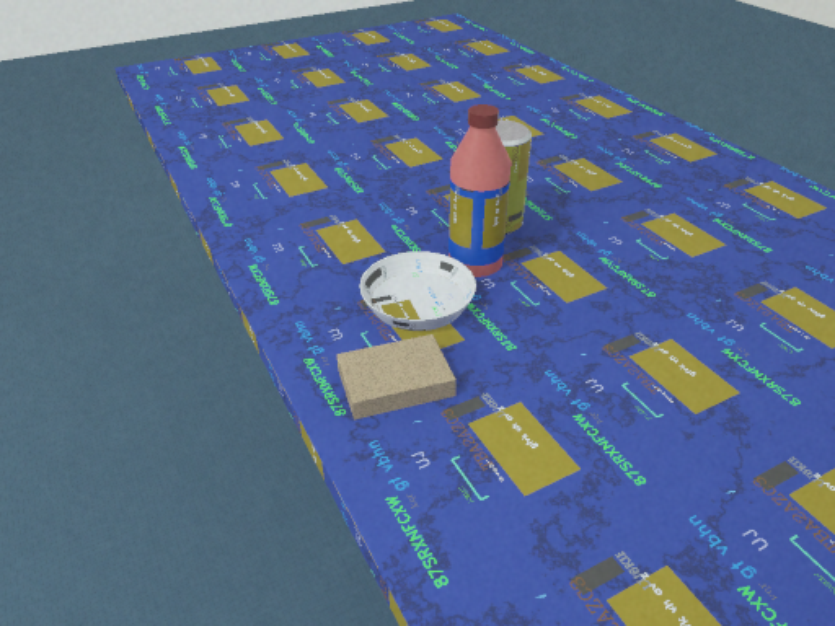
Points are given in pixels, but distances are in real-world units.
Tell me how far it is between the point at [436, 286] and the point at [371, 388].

roughly 18.7cm

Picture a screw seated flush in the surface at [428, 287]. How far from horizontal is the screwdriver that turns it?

roughly 90 deg

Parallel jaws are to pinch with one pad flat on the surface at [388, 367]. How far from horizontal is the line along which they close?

roughly 90 deg

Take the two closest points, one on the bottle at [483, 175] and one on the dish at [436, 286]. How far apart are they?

roughly 0.8cm

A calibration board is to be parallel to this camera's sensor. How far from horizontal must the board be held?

roughly 51 deg

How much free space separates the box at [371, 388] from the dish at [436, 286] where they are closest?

roughly 2.0cm

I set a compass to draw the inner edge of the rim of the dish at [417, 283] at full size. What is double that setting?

roughly 11.9cm

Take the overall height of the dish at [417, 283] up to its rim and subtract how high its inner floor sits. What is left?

roughly 2.1cm

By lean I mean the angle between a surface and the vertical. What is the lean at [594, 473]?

roughly 90 deg

